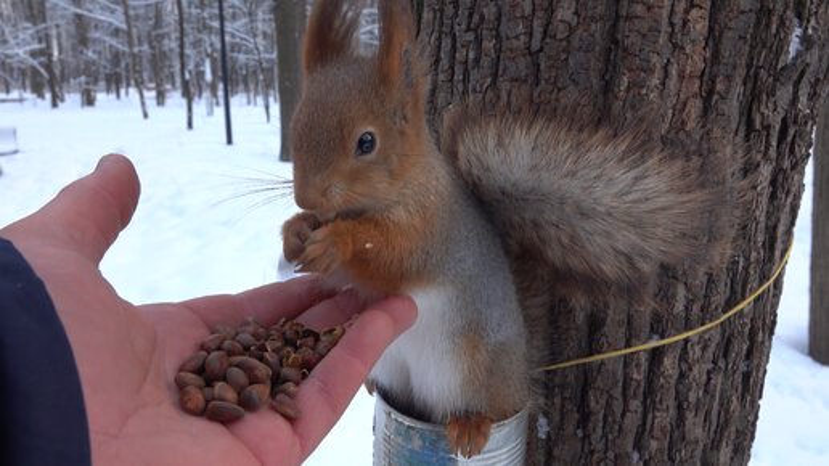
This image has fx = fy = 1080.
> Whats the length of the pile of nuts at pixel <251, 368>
Approximately 7 cm
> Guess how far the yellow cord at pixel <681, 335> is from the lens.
Approximately 48 cm
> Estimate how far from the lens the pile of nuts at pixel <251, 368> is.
Approximately 45 cm
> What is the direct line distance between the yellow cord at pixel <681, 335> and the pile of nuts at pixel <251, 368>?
Approximately 19 cm
